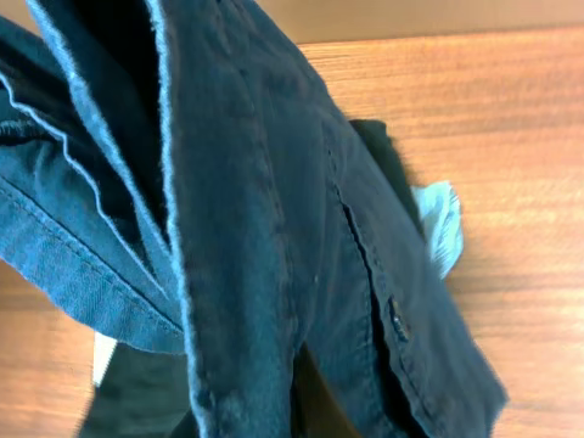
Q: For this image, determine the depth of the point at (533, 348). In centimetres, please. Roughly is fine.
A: 32 centimetres
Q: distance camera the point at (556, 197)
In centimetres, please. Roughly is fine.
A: 34 centimetres
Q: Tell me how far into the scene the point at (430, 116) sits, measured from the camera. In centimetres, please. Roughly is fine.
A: 37 centimetres
